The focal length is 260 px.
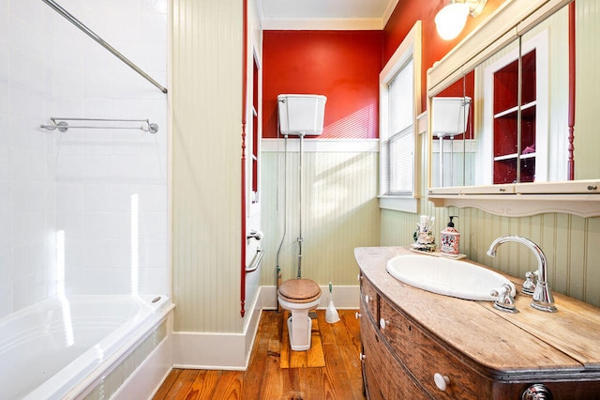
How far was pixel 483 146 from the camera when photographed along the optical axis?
114 cm

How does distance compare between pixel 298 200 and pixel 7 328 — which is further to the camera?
pixel 298 200

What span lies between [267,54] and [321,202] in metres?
1.54

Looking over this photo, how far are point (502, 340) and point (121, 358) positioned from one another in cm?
147

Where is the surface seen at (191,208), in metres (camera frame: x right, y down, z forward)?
(-0.70, 0.06, 1.71)

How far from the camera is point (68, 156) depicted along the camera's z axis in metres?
1.71

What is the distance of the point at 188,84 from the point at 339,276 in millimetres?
2091

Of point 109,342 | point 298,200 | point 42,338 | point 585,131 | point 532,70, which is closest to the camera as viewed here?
point 585,131

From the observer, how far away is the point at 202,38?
5.53ft

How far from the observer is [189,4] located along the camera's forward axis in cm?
168

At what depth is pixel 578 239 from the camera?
2.74ft

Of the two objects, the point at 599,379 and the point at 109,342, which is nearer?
the point at 599,379

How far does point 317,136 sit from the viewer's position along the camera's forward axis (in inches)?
102

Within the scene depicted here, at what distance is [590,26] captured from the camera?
0.72 m

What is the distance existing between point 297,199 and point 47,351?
195 cm

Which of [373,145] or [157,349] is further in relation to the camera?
[373,145]

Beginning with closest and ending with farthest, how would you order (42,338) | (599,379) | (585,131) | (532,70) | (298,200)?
(599,379)
(585,131)
(532,70)
(42,338)
(298,200)

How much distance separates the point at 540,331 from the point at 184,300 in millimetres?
1756

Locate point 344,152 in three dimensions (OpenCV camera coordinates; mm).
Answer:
(439, -467, 2596)

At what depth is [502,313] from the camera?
2.45ft

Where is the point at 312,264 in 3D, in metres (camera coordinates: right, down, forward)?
(0.13, 0.64, 2.61)

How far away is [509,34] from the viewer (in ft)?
3.26

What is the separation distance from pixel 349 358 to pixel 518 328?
4.67ft
